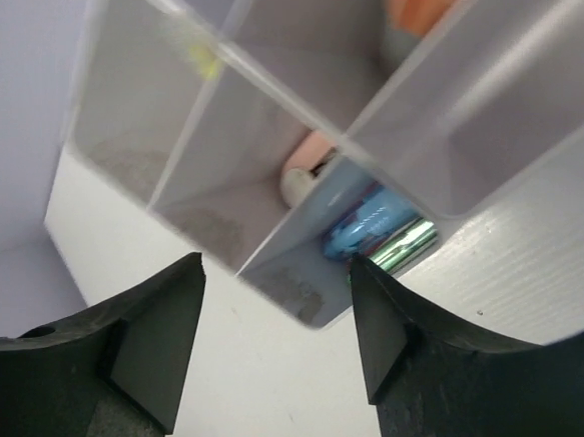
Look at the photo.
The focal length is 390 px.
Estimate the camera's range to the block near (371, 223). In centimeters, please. 21.5 centimeters
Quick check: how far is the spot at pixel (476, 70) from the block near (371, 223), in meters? 0.089 meters
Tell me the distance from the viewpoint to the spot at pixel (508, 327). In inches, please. 8.2 inches
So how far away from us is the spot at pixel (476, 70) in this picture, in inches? 6.6 inches
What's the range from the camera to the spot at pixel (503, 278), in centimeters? 20.4 centimeters
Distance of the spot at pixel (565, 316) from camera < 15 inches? yes
